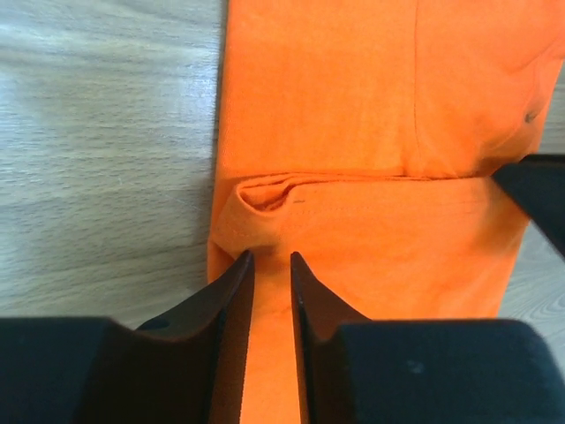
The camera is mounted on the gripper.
- gripper advance to level with the orange fabric near x=372, y=115 (centimeters): 6.2
- sideways offset of the orange fabric near x=372, y=115 from fingertips (centimeters; use signs: + is right): 4.8
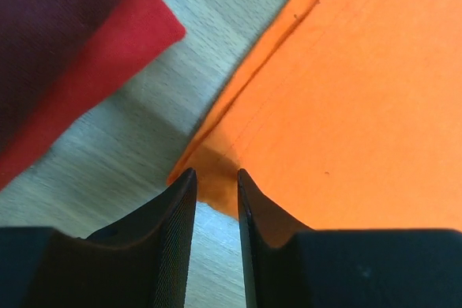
- gripper advance to level with the orange cloth near x=347, y=114 (centimeters): 3.4
- sideways offset of the orange cloth near x=347, y=114 from fingertips (centimeters; use signs: + is right): 7.1
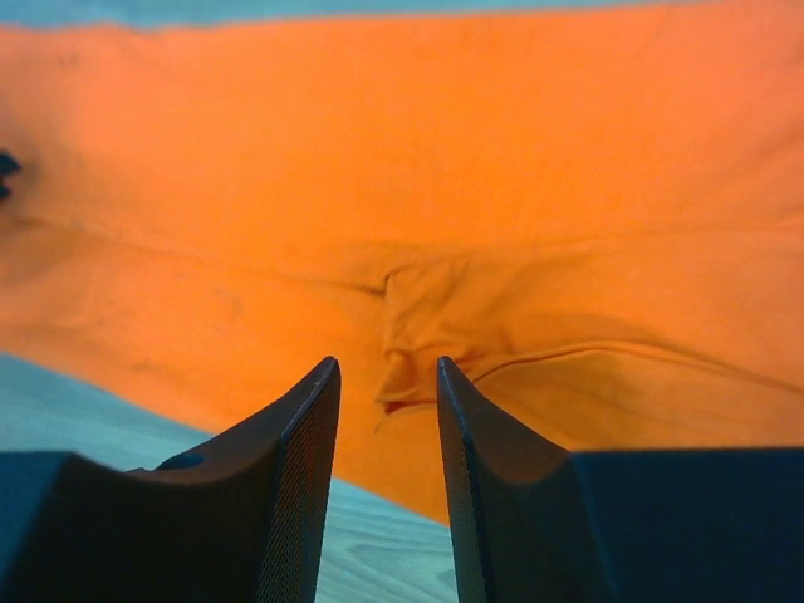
- gripper advance to level with the orange fabric near x=554, y=200 (centimeters): 7.3
- sideways offset of the orange fabric near x=554, y=200 from fingertips (centimeters; use signs: + is right): 6.5
